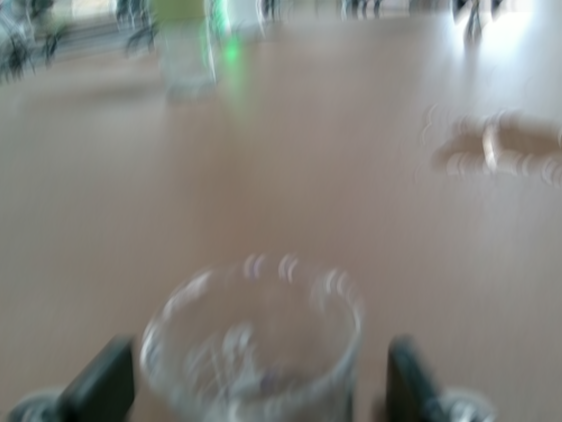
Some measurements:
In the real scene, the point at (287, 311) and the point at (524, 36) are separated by 84 centimeters, point to point.
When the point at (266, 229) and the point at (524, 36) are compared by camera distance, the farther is the point at (524, 36).
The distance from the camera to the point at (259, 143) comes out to 38 centimeters.
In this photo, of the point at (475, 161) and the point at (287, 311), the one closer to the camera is the point at (287, 311).
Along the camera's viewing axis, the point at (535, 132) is 35 centimeters out.
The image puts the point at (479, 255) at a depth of 21 centimeters.
